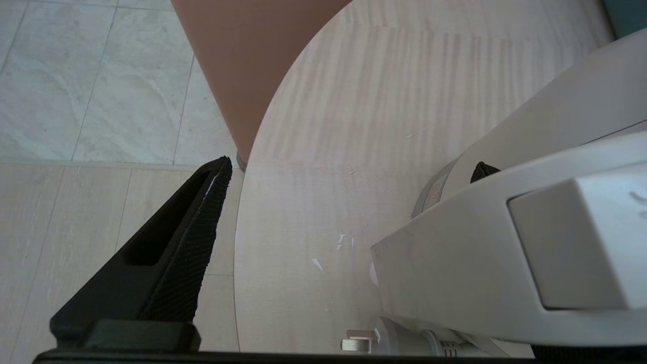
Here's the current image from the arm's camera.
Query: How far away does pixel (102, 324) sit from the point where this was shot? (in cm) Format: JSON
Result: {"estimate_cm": 6.0}
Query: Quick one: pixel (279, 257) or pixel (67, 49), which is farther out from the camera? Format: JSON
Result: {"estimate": "pixel (67, 49)"}
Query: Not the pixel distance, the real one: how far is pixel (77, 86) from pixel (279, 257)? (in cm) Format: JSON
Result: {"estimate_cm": 125.1}
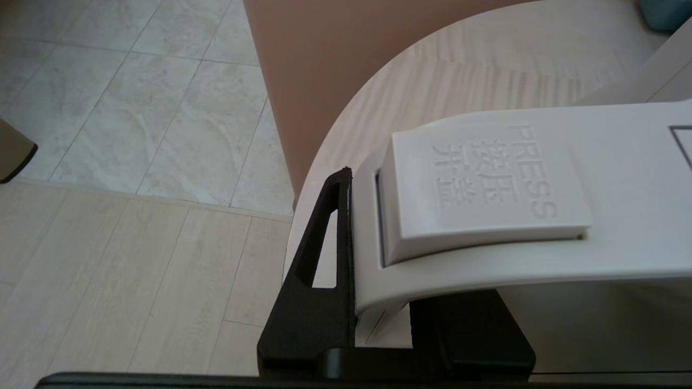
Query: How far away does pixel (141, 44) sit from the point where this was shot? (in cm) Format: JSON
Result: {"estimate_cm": 143.7}
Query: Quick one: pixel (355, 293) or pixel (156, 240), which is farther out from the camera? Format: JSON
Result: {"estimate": "pixel (156, 240)"}
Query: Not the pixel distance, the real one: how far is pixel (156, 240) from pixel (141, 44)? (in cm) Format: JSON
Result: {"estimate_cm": 90.1}
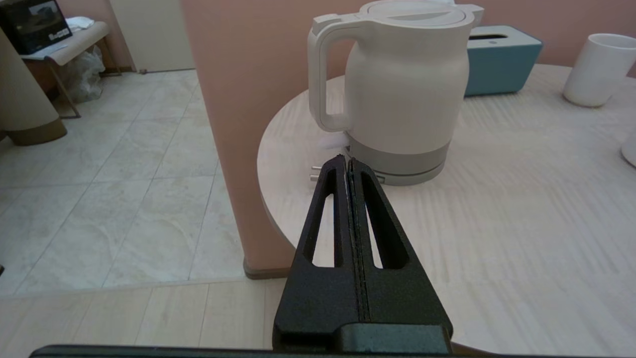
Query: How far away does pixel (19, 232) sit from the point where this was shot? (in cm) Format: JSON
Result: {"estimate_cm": 139.1}
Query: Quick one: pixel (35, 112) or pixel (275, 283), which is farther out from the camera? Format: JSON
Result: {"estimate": "pixel (35, 112)"}
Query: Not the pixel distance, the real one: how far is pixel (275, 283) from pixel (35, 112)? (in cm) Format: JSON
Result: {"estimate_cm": 173.1}
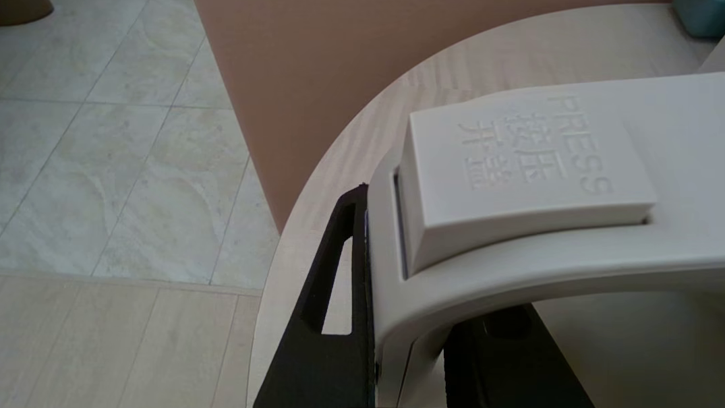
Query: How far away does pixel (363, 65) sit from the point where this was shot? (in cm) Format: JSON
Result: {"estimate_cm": 48.7}
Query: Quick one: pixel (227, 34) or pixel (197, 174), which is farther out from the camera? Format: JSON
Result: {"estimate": "pixel (197, 174)"}
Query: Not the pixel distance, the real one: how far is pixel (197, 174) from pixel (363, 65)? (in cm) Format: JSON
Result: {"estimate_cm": 93.9}
